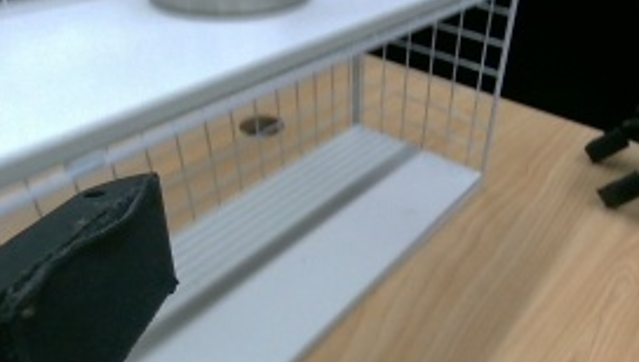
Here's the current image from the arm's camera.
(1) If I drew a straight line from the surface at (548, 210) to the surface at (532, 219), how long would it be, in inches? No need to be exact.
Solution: 1 in
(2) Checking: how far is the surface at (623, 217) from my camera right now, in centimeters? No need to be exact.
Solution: 43 cm
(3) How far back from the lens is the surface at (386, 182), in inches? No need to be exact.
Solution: 18 in
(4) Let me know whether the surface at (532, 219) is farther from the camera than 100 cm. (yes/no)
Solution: no
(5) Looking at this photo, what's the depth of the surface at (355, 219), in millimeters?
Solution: 426 mm
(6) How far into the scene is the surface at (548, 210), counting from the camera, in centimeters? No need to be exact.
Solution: 45 cm
